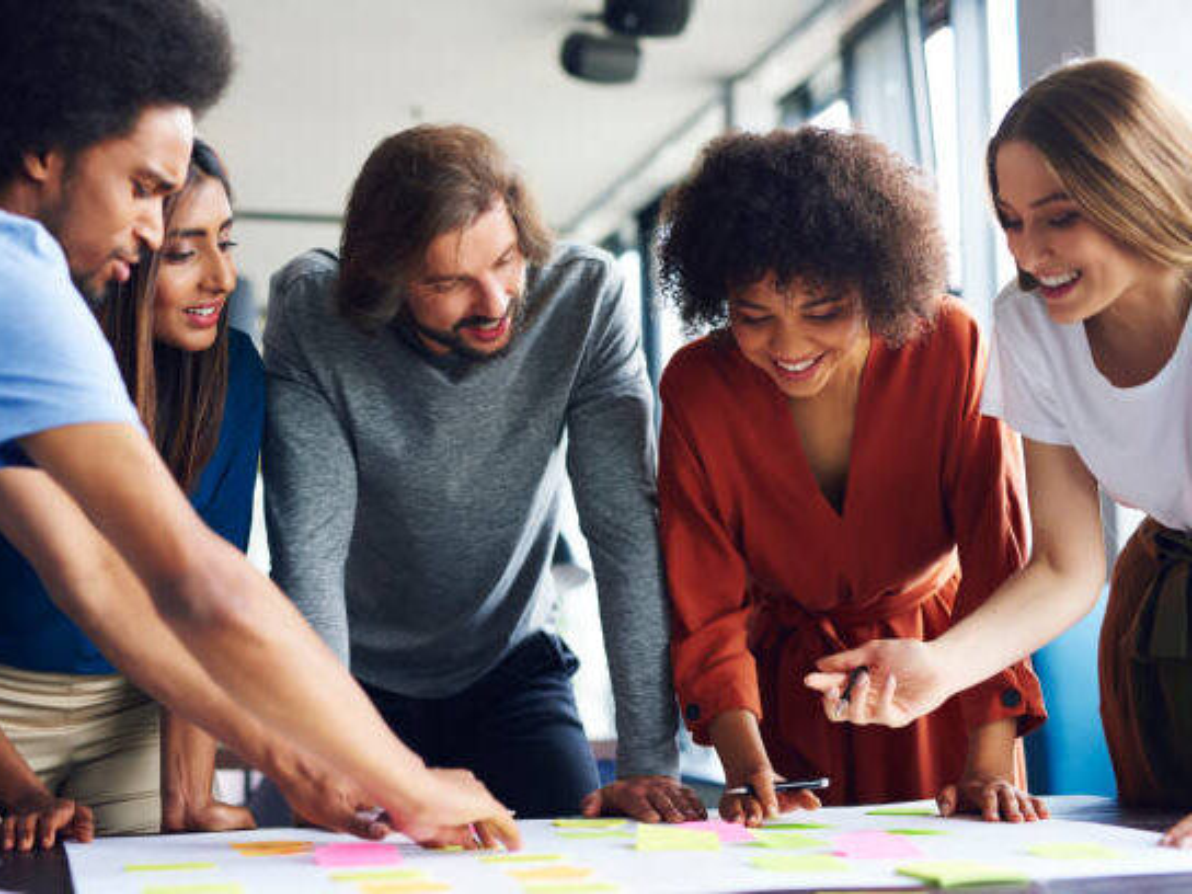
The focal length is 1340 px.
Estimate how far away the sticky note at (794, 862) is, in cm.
114.0
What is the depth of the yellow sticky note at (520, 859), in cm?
118.0
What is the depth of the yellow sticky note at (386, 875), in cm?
111.3
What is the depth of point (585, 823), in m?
1.414
